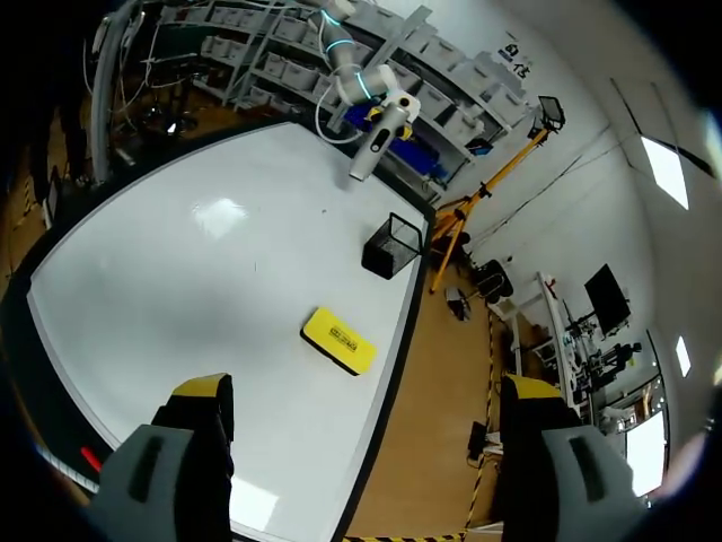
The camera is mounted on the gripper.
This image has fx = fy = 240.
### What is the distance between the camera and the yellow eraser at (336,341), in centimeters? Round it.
33 cm

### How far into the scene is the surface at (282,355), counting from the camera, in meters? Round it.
0.29 m

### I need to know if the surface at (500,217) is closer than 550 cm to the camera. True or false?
true

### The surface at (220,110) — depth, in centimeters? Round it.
173 cm

